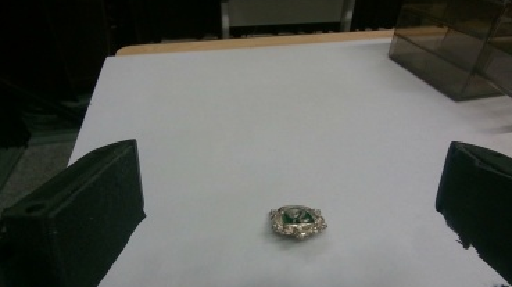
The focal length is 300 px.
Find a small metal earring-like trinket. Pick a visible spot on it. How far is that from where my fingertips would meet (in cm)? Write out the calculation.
Where the fingertips would meet: at (286, 160), depth: about 11.4 cm
Small metal earring-like trinket: at (299, 222), depth: about 18.8 cm
Forward = object depth - fingertip depth = 18.8 - 11.4 = 7.4 cm
Right of the fingertips: about 1.4 cm
Down from the fingertips: about 4.4 cm
Straight-line distance = sqrt(forward^2 + right^2 + down^2) = sqrt(7.4^2 + 1.4^2 + 4.4^2) = 8.7 cm
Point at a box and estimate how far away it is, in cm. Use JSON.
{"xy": [473, 40], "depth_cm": 30.2}
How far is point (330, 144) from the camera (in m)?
0.272
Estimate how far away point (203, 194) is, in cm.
22.3
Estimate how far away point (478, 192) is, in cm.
7.4
